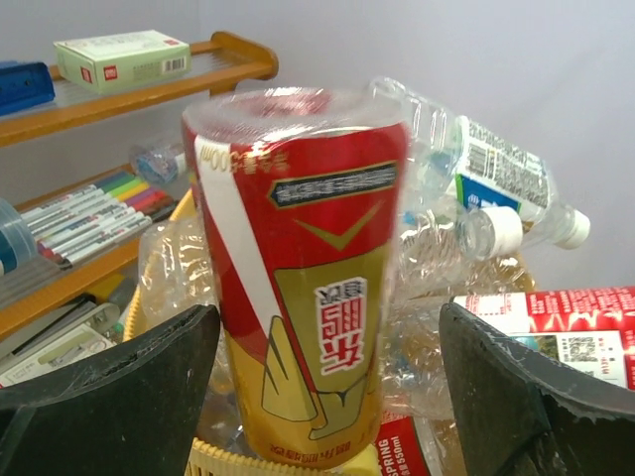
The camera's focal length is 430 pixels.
[request] Can you measure the surface at (431, 267) to the surface at (206, 73)?
(A) 15.0 inches
(B) 10.4 inches
[reply] (A)
[request] How far away from the viewer does the surface at (53, 152) sit?
(A) 19.7 inches
(B) 9.9 inches
(C) 5.0 inches
[reply] (A)
[request] Camera-wise, the surface at (206, 73) or the surface at (431, 267), which is closer?
(A) the surface at (206, 73)
(B) the surface at (431, 267)
[reply] (B)
[request] How distant is the surface at (405, 317) from the surface at (500, 75)?
(A) 8.1 inches
(B) 14.4 inches
(C) 25.7 inches
(D) 45.7 inches
[reply] (B)
[request] What's the distance to the surface at (500, 75) from the camera position?
(A) 94.7 inches
(B) 54.8 inches
(C) 31.7 inches
(D) 18.3 inches
[reply] (D)
[request] what is distance of the surface at (545, 412) to the camera
(A) 1.2 inches
(B) 2.7 inches
(C) 1.8 inches
(D) 0.8 inches
[reply] (B)
